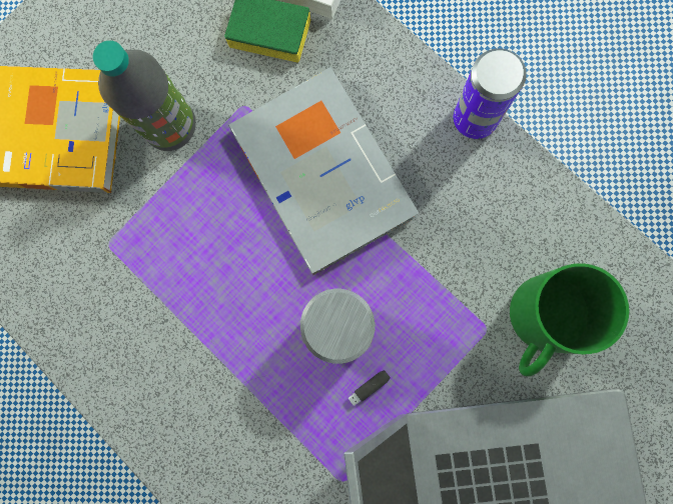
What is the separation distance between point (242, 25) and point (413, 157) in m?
0.257

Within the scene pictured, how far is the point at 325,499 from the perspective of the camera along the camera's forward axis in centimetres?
72.5

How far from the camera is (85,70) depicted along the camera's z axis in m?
0.777

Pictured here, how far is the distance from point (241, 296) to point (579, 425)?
398 mm

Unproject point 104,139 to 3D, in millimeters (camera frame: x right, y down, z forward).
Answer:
(-276, -134, 764)

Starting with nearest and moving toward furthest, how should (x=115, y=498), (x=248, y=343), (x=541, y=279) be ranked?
(x=541, y=279) → (x=248, y=343) → (x=115, y=498)

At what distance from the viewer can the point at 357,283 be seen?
756 millimetres

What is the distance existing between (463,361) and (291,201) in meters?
0.266

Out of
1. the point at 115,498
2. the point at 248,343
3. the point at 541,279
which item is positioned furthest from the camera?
the point at 115,498

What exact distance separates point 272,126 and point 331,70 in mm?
97

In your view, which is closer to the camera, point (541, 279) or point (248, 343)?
point (541, 279)

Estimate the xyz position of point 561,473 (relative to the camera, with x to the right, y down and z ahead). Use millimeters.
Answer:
(240, 237, 709)

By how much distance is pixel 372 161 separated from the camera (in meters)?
0.753

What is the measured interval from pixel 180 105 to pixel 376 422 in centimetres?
41.7

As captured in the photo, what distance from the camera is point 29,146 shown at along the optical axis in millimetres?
766

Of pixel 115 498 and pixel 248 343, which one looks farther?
pixel 115 498

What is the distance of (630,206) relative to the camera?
1.458 meters

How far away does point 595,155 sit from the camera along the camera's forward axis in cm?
147.6

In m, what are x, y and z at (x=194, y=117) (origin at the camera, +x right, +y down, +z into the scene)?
(-0.173, -0.164, 0.786)

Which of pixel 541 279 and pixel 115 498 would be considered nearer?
pixel 541 279

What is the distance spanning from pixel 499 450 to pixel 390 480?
166 mm

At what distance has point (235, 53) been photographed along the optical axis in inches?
31.47

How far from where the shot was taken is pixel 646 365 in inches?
28.87
